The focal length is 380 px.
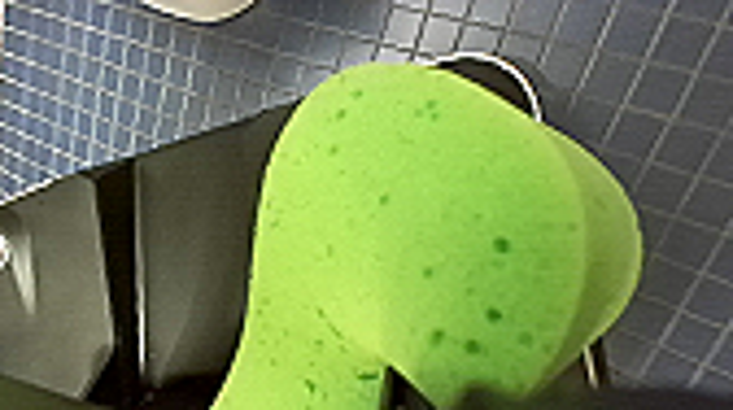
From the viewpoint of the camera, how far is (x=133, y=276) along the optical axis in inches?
16.42

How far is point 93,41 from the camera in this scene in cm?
74.2

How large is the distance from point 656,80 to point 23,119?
1164mm

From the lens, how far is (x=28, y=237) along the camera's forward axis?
1.448ft

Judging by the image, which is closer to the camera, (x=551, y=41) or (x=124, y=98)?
(x=551, y=41)

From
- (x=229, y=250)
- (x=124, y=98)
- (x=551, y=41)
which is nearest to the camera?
(x=229, y=250)

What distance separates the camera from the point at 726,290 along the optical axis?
0.443 meters

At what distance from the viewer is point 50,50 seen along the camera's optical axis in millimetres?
787

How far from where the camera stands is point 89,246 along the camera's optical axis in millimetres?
407

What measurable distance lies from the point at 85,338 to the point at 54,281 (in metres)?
0.077

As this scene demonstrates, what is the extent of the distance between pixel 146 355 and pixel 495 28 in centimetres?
57.7

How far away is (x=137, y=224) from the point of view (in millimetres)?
428

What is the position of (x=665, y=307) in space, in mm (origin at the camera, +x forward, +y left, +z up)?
(467, -382, -122)

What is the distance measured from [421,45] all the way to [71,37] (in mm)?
710

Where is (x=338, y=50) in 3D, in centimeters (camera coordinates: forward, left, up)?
(58.1, 2.7, 24.2)

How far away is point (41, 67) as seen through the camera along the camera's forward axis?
80.2 cm

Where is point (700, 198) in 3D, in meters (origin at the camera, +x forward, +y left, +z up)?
(0.439, -0.400, 0.012)

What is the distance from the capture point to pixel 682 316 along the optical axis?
1.515ft

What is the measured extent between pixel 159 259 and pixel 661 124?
0.592m

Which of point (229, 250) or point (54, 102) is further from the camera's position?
point (54, 102)

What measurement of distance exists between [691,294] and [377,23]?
53.7 cm

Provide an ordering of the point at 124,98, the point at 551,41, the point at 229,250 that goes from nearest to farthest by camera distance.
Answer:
the point at 229,250 < the point at 551,41 < the point at 124,98
